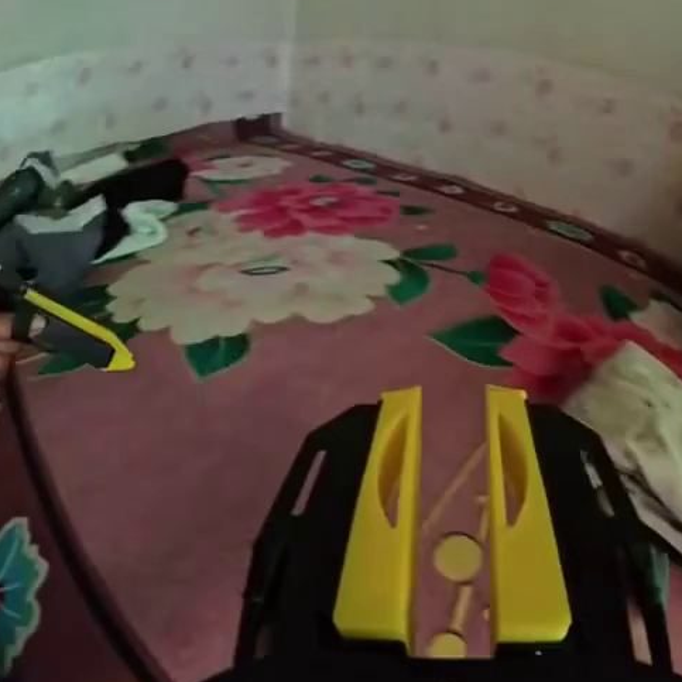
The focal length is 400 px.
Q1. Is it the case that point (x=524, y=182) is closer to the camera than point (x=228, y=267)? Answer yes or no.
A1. no

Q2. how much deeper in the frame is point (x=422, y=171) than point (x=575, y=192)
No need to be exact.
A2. 16 inches behind.

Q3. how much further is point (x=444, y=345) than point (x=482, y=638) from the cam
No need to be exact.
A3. Depth difference is 14 inches.

